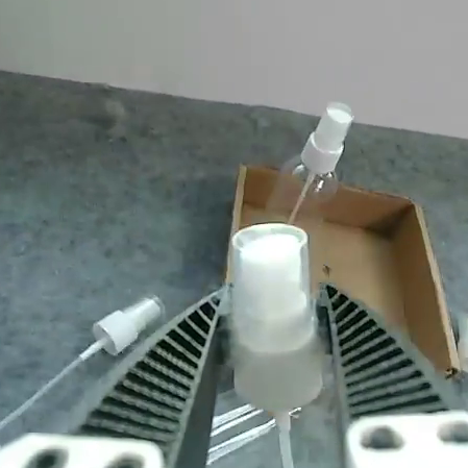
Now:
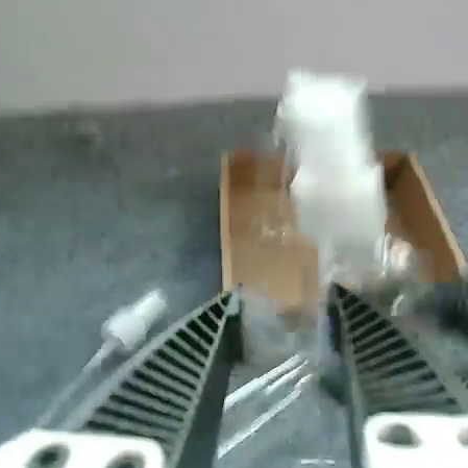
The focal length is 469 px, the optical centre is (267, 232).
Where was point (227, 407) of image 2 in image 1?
hidden
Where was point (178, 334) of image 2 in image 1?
on the gripper
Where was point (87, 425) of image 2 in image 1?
on the gripper
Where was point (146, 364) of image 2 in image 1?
on the gripper
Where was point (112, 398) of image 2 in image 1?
on the gripper
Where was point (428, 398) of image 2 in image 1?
on the gripper
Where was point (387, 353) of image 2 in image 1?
on the gripper
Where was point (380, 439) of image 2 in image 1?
on the gripper
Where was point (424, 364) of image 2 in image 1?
on the gripper
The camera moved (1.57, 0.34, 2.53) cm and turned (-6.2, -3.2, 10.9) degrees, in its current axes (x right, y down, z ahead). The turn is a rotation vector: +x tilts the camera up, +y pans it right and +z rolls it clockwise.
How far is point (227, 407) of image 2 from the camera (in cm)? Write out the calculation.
In image 1: hidden, so can't triangulate
Estimated depth ~ 25.2 cm
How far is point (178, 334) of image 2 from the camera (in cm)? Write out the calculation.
In image 1: it moves with the camera, so can't triangulate
Estimated depth ~ 11.2 cm
